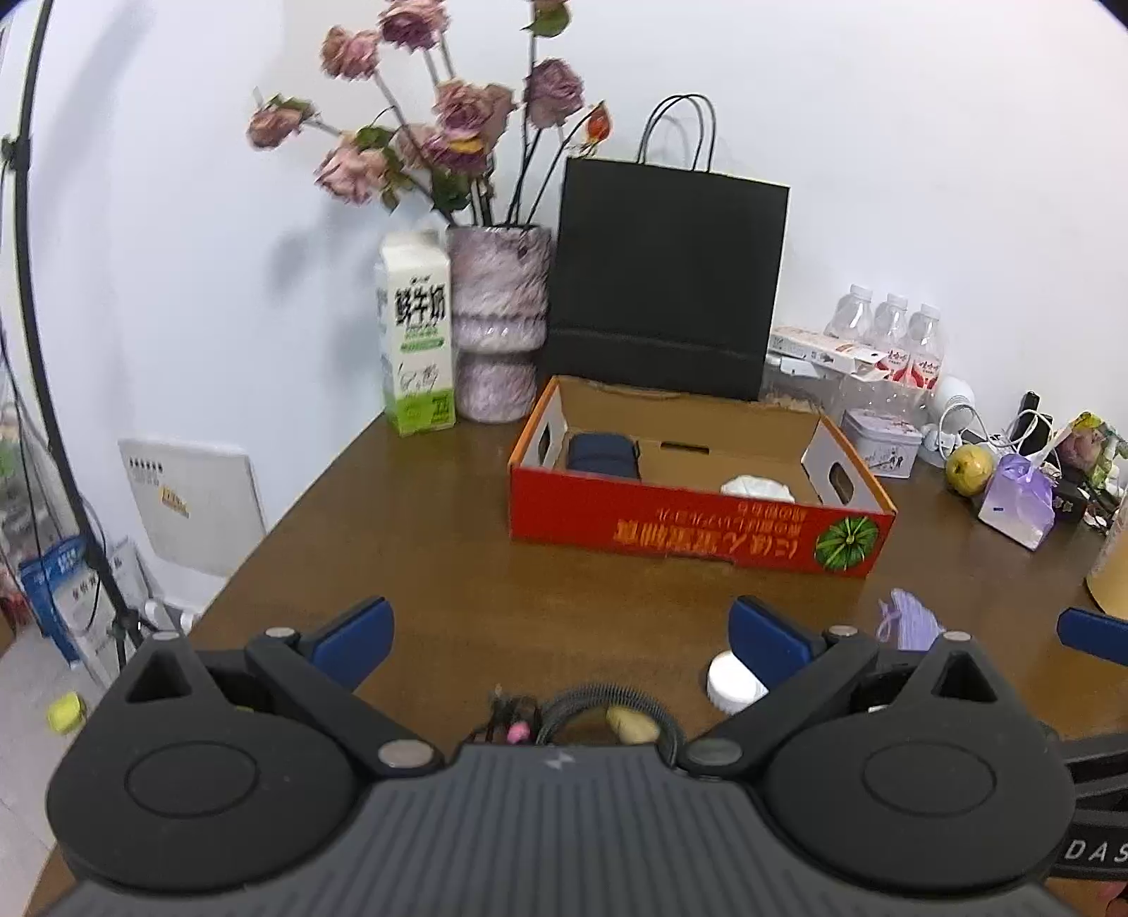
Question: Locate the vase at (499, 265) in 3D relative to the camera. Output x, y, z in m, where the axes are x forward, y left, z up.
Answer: (0.540, 0.068, 0.223)

